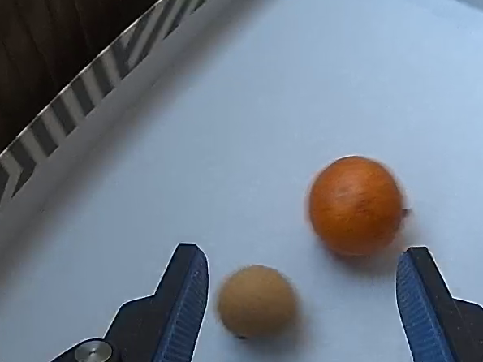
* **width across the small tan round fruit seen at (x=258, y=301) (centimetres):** 2.3
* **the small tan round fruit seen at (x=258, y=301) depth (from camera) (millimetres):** 139
